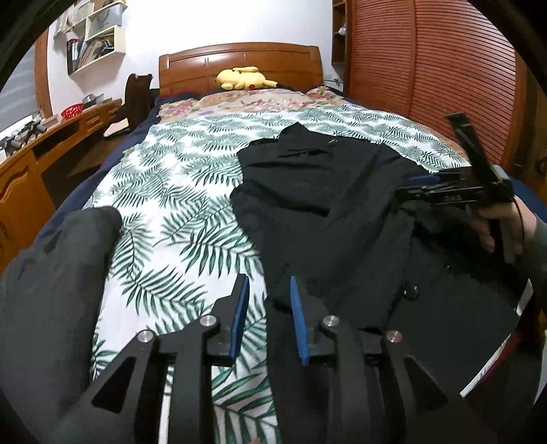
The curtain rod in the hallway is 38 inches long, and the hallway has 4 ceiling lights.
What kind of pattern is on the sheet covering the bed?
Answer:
It has a green leaf pattern on a white background.
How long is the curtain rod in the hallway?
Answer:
38 inches.
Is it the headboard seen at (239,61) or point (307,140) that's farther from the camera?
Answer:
My answer is the headboard seen at (239,61).
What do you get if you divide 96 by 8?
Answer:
Dividing 96 by 8 gives 12.
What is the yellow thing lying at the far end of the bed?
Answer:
It looks like a yellow plush toy.
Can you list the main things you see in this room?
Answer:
I see a bed with a wooden headboard, dark clothing, a yellow plush toy, a wall shelf, a wooden desk, a slatted wooden door, and a hand holding a dark gripper-like device.
